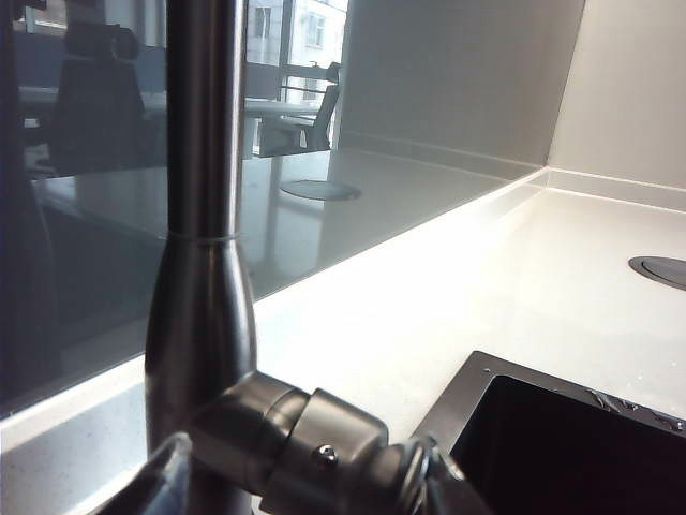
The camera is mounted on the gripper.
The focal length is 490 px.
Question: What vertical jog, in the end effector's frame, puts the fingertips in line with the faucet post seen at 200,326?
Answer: Down: 21 millimetres.

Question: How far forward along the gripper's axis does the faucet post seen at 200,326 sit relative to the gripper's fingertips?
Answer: About 68 millimetres.

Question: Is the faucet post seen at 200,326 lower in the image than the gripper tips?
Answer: No.

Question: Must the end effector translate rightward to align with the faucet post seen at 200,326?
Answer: No.

